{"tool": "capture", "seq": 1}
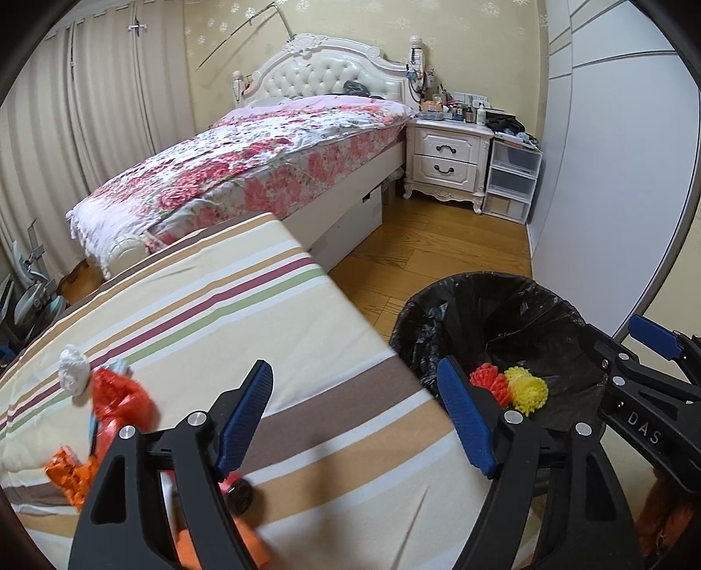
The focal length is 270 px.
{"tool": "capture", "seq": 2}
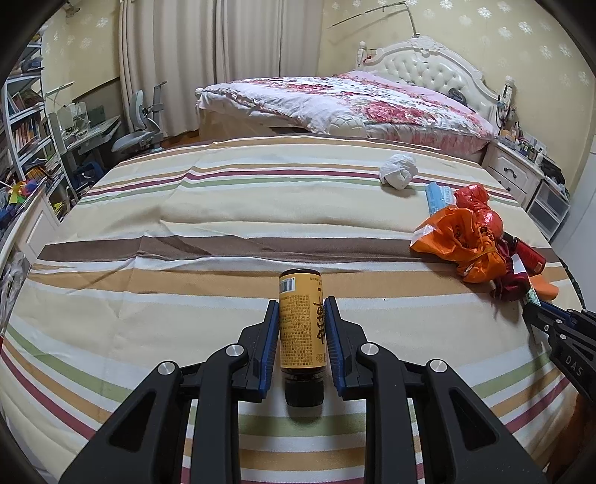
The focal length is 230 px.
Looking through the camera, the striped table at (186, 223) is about 19.6 cm away.
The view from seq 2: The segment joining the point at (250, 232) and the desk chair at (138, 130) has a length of 225.8 cm.
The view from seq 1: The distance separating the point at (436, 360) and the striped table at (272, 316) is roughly 17.6 cm.
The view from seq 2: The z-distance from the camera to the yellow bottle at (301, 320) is 10.5 cm.
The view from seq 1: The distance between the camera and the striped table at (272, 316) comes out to 19.6 cm.
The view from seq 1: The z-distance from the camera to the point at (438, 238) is 137.7 cm.
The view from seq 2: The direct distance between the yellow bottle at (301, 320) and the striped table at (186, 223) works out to 15.3 cm.
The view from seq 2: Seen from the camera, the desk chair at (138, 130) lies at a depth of 149.8 cm.
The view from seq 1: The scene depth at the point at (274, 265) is 23.9 cm.
